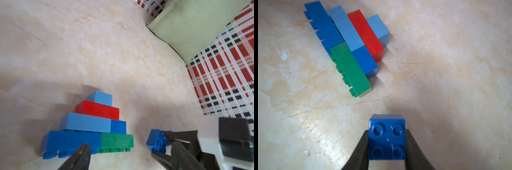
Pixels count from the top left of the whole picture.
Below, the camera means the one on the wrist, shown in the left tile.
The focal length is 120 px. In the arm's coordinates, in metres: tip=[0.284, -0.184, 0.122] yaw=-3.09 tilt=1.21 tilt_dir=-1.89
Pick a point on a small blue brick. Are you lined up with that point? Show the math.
Small blue brick: pixel (157, 142)
Where the gripper would land if it went straight down: (74, 156)
Error right in the image ≈ 0.123 m
Error up in the image ≈ 0.024 m
Image right, in the arm's axes = (cos(yaw), sin(yaw)) = (cos(-3.09), sin(-3.09)) = (-0.999, -0.052)
Image up, in the arm's axes = (-sin(yaw), cos(yaw)) = (0.052, -0.999)
Move = error right × image right + error up × image up = 0.123 × (-0.999, -0.052) + 0.024 × (0.052, -0.999) = (-0.122, -0.030) m
New position = tip + move = (0.284, -0.184) + (-0.122, -0.030) = (0.162, -0.214) m
Distance to move = √((-0.122)² + (-0.030)²) = 0.126 m
Lined up (within 0.02 m)? 0.126 ≥ 0.02, so no
